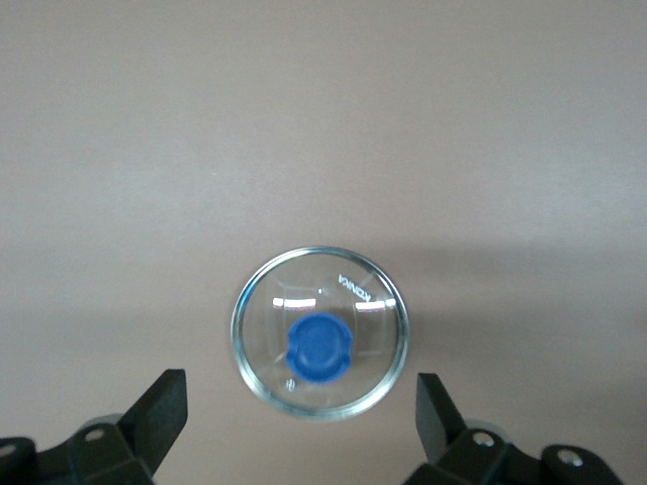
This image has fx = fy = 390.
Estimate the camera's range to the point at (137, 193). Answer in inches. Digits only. 14.9
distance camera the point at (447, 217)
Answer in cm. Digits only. 37.8
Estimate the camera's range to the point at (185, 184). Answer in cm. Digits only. 37.8
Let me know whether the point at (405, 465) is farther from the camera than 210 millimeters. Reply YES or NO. YES.
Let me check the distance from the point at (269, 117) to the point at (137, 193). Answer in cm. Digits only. 14.7
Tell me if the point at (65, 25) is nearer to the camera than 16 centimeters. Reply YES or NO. NO.
